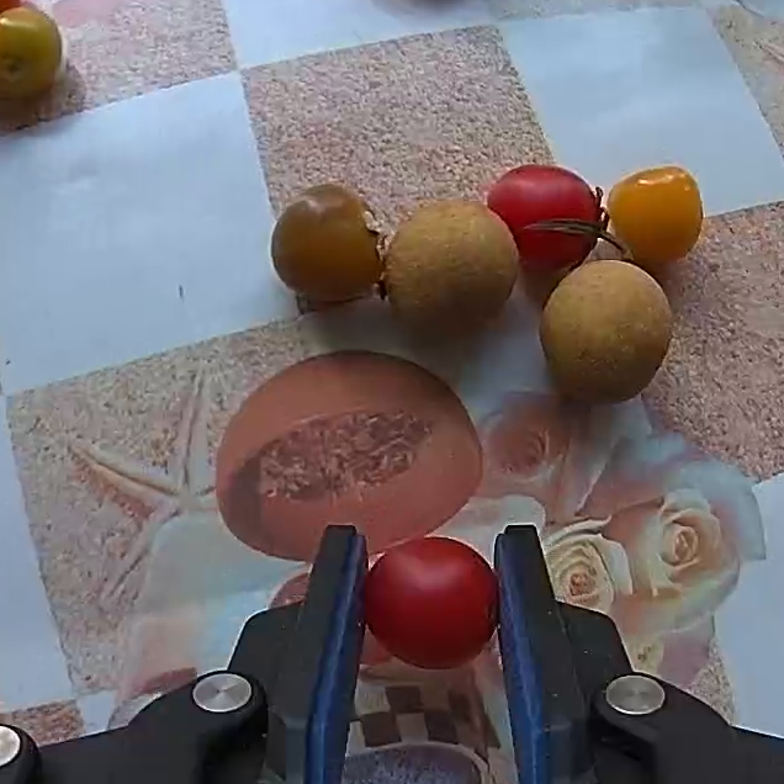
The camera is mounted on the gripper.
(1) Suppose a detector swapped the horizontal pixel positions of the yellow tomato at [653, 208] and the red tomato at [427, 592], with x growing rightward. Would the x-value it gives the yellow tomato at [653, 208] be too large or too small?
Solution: too small
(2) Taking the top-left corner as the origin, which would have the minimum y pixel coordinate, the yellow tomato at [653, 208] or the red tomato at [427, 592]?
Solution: the yellow tomato
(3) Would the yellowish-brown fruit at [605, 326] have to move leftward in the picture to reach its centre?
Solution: yes
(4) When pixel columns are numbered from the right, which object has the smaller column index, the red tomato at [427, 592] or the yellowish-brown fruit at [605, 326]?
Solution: the yellowish-brown fruit
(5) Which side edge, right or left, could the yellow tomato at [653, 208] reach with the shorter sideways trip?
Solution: right
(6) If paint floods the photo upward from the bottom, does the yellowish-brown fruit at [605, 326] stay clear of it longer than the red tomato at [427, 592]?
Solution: yes
